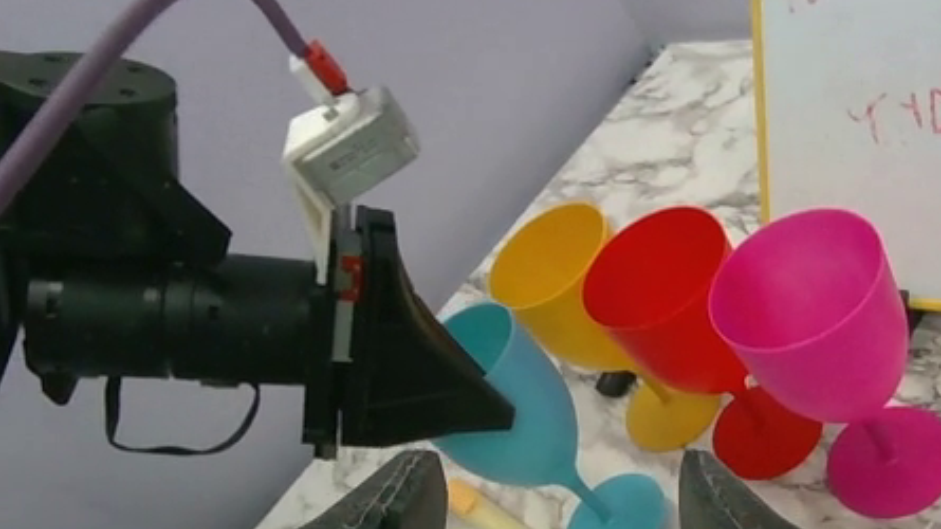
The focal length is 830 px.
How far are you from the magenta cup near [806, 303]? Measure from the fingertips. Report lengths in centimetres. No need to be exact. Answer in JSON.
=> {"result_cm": 31}
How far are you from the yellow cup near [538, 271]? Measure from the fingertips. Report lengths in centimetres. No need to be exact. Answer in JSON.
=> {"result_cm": 39}
